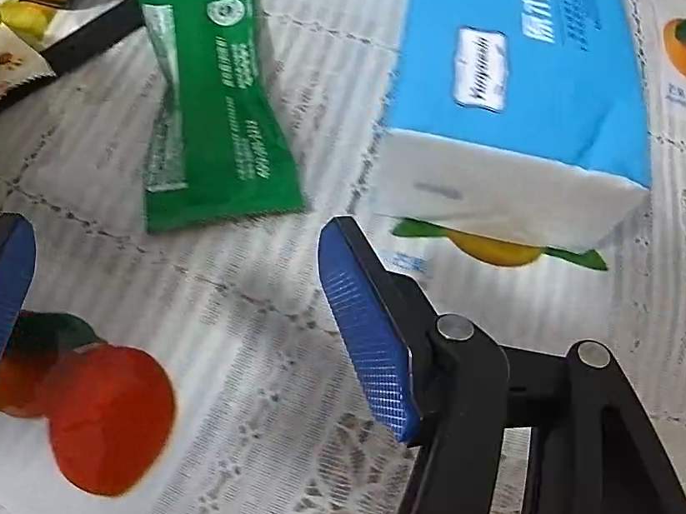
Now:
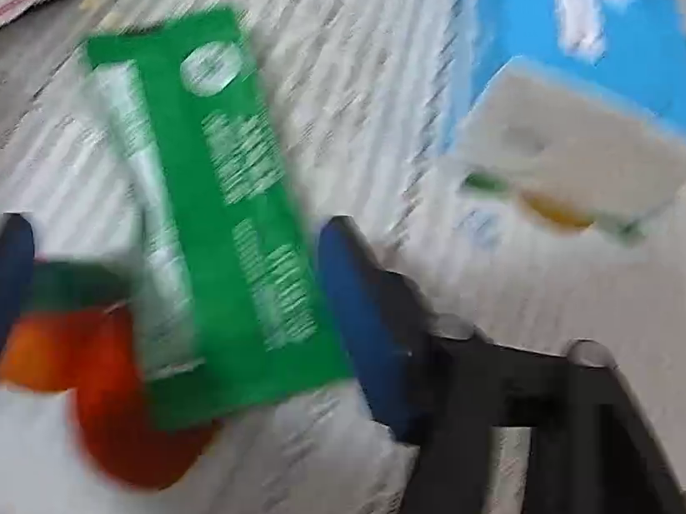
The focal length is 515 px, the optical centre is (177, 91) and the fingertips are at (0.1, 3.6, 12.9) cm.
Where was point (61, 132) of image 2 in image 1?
[40, 206]
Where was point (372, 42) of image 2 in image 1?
[311, 100]
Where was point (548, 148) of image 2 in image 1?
[464, 197]
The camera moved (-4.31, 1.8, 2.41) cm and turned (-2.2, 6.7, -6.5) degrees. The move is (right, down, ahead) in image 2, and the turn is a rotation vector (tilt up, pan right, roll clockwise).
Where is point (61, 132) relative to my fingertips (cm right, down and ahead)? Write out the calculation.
In image 1: (40, 206)
Lens distortion: small
Without the rotation = (40, 206) rotated by (2.2, -6.7, 6.5) degrees = (-37, 169)
Shift in x = -37 - 61 = -98 px
Pixels from centre = -37 - 177 = -214 px
Depth = (focal length * move right - pixels from centre * move ahead) / shift = (515 * (-4.31) - (-214) * 2.41) / (-98) = (-2219.65 - (-515.74)) / (-98) = -1703.91 / (-98) = 17.4 cm
Right of the camera = (x - centre x) * depth / focal length = (61 - 177) * 17.4 / 515 = -3.9 cm
Down from the camera = (y - centre y) * depth / focal length = (132 - 91) * 17.4 / 515 = 1.4 cm
Offset = (right, down, depth) - fingertips = (-3.9, 1.4, 17.4) - (0.1, 3.6, 12.9) = (-4.0, -2.2, 4.5) cm
Between the fingers? no
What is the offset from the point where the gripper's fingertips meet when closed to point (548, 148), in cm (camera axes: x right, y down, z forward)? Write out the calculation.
In image 1: (464, 197)
Lens distortion: too large to triangulate
Depth ≈ 12.4 cm
Right of the camera ≈ 11.1 cm
Down from the camera ≈ 1.7 cm
Offset = (right, down, depth) - fingertips = (11.1, 1.7, 12.4) - (0.1, 3.6, 12.9) = (11.0, -1.9, -0.5) cm
Between the fingers? no
